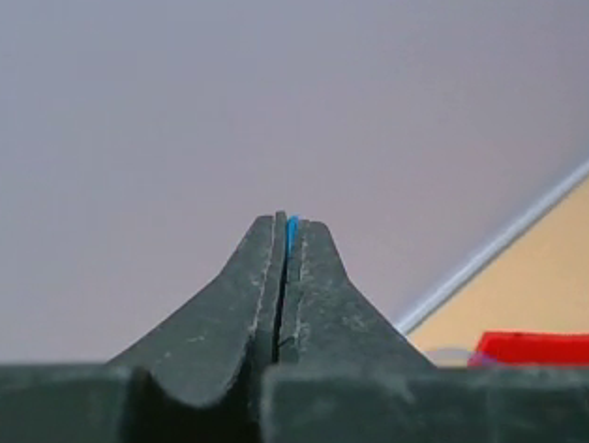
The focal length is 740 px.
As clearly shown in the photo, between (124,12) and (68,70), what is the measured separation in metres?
0.074

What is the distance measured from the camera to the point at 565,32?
3.097 ft

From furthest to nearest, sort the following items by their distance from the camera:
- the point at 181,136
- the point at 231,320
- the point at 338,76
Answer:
the point at 338,76, the point at 181,136, the point at 231,320

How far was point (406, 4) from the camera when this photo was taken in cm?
81.3

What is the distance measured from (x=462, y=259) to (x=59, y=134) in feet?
1.663

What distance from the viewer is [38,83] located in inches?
25.40

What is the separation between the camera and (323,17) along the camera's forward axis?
2.513 feet

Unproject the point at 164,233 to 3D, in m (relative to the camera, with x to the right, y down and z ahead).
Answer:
(-0.128, 0.011, 0.734)

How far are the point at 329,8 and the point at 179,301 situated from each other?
343 mm

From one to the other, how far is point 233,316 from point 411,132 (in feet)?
2.570

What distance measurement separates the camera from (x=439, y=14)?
838 mm

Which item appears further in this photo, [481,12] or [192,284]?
[481,12]

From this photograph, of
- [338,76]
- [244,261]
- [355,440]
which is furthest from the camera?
[338,76]

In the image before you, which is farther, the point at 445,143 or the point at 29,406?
the point at 445,143

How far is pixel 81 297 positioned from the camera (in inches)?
27.86

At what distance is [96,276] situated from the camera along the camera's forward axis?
0.711 metres

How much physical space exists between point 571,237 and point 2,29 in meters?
0.622

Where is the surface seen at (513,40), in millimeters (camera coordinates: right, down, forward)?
(277, -229, 903)

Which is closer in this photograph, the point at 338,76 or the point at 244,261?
the point at 244,261

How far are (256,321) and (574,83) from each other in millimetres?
979

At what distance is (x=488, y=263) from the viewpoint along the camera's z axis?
0.858m

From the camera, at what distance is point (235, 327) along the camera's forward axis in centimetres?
9.2

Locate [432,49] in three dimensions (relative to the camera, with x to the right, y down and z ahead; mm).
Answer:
(162, -202, 845)
